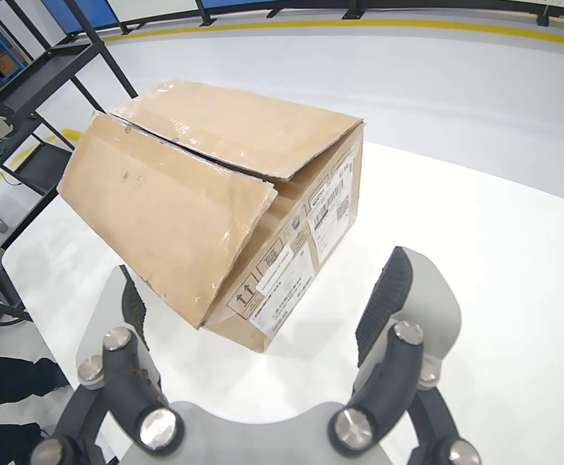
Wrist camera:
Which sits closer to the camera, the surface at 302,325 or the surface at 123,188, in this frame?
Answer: The surface at 123,188 is in front.
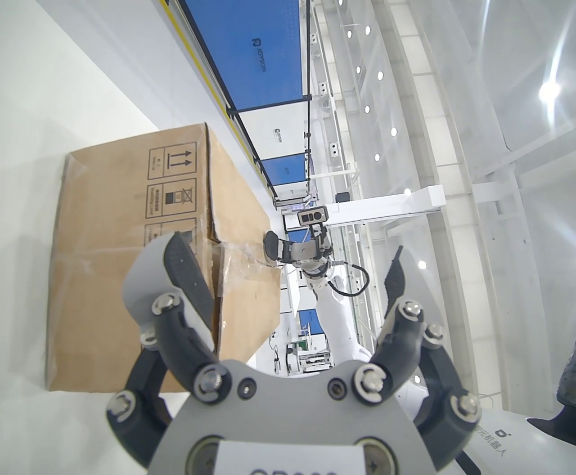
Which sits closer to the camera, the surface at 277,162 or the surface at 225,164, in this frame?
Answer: The surface at 225,164 is in front.
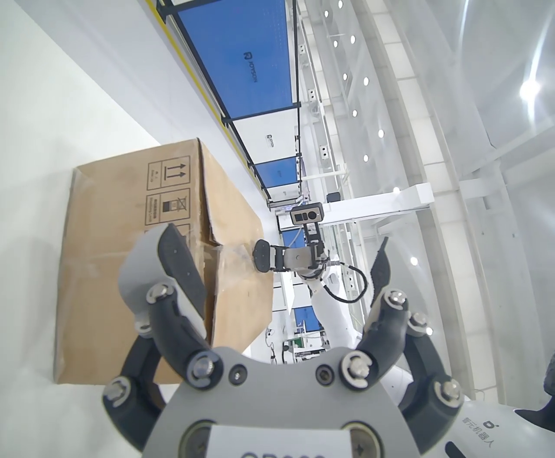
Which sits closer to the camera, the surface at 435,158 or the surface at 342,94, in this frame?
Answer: The surface at 435,158 is in front.
